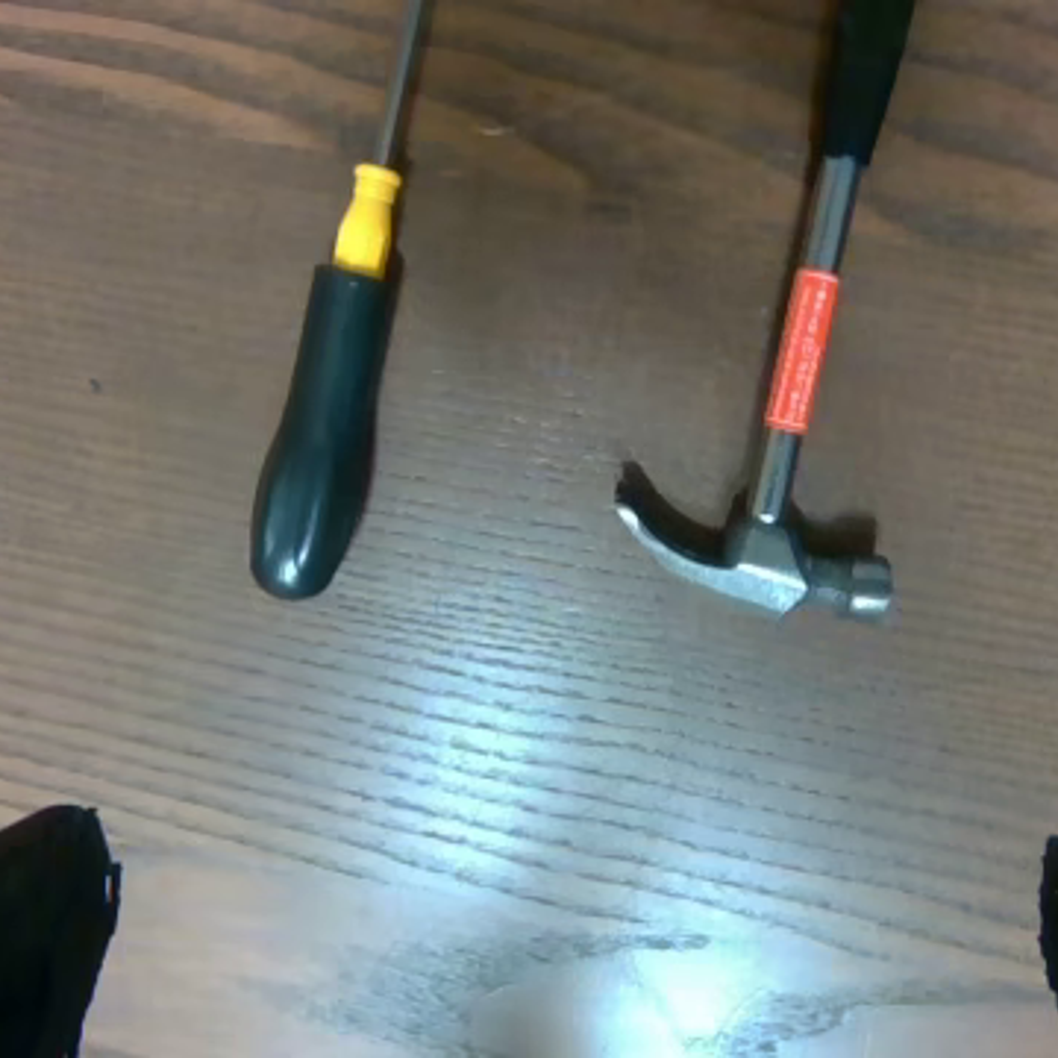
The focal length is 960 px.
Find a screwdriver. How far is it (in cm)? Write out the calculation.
Pixel: (315, 474)
Endpoints: (285, 599), (417, 71)
Apparent size = sqrt((417 - 285)**2 + (599 - 71)**2) = 544 px
True size ~ 12.5 cm
Distance from the camera = focal length * true size / apparent size = 960 * 12.5 / 544 = 22.1 cm
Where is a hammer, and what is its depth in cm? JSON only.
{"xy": [753, 559], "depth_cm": 21.8}
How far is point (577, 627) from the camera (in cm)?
23.8
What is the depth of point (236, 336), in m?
0.228
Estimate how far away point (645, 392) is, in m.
0.227
